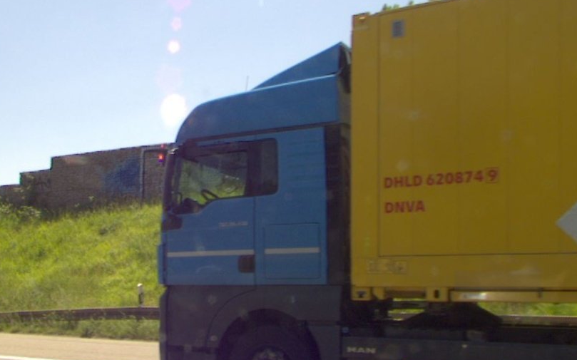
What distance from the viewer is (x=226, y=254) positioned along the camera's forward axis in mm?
7647

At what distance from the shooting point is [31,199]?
30798mm

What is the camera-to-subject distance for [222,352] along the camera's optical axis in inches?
306

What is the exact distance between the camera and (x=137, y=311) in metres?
16.9

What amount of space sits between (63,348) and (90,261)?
31.6 ft

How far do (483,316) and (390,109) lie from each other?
2.11 m

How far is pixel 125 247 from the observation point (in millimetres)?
23965

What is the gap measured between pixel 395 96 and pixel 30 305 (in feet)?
58.5

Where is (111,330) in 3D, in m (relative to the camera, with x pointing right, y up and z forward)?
(-4.38, -3.57, 16.87)

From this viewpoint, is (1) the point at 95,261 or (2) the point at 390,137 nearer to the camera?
(2) the point at 390,137

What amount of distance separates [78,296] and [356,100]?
1620cm

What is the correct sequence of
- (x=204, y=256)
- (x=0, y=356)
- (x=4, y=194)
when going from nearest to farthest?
(x=204, y=256) < (x=0, y=356) < (x=4, y=194)

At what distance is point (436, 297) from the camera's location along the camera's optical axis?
25.4 feet

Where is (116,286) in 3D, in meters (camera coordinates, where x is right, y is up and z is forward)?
(-5.40, -3.22, 21.60)

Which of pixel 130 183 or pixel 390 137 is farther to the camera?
pixel 130 183

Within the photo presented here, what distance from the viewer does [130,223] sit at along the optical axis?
25.8 metres

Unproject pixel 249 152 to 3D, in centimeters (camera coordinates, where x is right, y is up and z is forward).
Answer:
(-52, 34, 933)

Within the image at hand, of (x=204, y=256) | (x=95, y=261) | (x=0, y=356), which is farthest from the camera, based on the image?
(x=95, y=261)

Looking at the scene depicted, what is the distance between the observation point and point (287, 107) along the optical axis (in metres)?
7.71

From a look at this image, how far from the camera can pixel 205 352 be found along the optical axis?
7.80 meters

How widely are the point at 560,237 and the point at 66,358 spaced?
886cm

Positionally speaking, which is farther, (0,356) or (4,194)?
(4,194)

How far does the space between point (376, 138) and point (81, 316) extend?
12.6m
